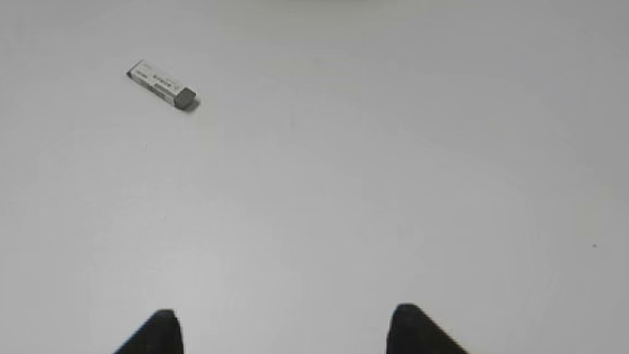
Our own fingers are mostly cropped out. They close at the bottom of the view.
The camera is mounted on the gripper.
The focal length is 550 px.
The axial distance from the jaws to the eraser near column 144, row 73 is 34.0 cm.
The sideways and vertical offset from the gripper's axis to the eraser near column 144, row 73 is 10.2 cm left and 1.1 cm up.
